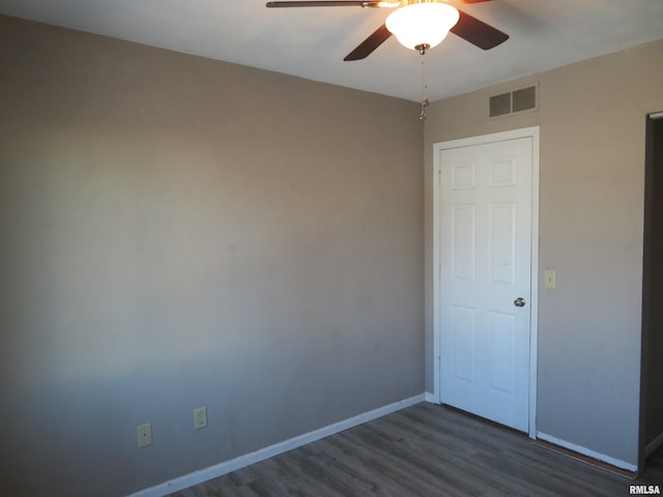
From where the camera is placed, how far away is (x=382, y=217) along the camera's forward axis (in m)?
3.60

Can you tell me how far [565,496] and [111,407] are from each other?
254cm

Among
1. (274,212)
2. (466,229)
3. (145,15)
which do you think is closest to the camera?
(145,15)

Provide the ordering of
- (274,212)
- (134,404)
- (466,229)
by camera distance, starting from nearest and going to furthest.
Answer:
1. (134,404)
2. (274,212)
3. (466,229)

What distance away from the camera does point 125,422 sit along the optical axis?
249 centimetres

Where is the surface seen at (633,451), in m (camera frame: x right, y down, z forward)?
(1.80, 1.21, 2.71)

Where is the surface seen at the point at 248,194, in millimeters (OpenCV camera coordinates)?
(-526, -343, 2877)

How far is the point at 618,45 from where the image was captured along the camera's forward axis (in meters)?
2.59

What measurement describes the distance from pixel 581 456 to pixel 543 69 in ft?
8.26

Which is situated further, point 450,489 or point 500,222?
point 500,222

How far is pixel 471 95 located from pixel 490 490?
2.70m

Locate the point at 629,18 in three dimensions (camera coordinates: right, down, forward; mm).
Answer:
(1458, -1129, 2232)

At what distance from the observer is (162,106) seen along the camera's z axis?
2.55 m

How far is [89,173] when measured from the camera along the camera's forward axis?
235 cm

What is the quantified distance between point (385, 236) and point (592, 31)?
1867 mm

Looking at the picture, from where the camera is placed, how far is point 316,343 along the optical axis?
3238 millimetres

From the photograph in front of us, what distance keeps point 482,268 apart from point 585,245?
777mm

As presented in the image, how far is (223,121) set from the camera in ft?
9.06

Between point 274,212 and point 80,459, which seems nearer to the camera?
point 80,459

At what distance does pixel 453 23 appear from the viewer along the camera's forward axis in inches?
58.2

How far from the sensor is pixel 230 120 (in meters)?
2.79

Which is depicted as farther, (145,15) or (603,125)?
(603,125)

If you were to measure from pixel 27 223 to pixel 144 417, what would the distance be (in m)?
1.20
